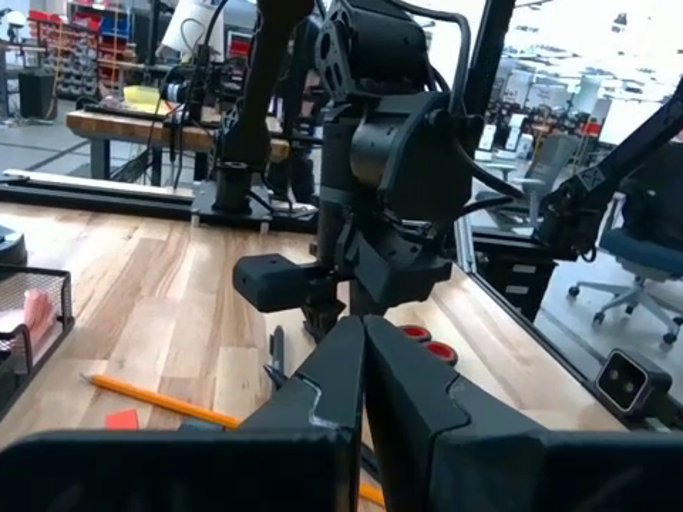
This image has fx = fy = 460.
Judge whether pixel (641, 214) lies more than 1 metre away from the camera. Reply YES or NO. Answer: YES
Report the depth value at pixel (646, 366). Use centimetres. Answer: 41.6 centimetres
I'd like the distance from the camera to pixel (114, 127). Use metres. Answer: 1.570 metres
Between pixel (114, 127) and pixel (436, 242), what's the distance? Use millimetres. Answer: 1556 millimetres
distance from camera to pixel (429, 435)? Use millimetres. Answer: 61 millimetres
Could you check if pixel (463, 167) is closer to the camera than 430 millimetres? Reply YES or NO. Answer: YES
